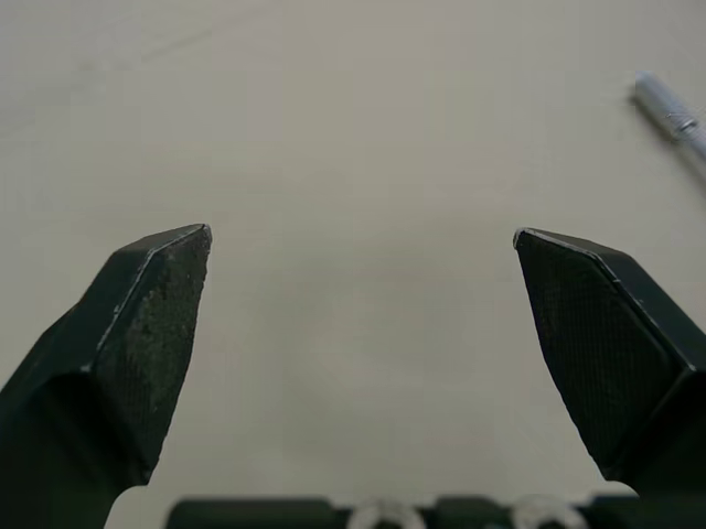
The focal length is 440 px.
point (103, 483) depth (from camera): 2.4 inches
depth reading for point (140, 460): 2.6 inches
point (638, 266) z-depth: 2.7 inches
point (620, 473) depth value: 2.6 inches
distance from point (180, 332) to point (638, 266): 3.1 inches
point (180, 332) depth from viewpoint: 3.1 inches
